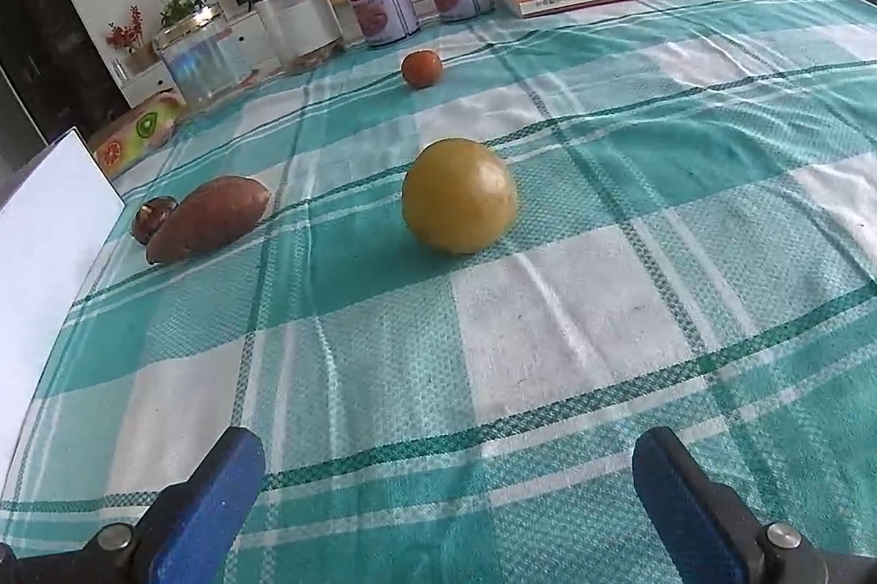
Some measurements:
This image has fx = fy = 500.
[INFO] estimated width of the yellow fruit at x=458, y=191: 4.7 centimetres
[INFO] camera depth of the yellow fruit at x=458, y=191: 19.1 centimetres
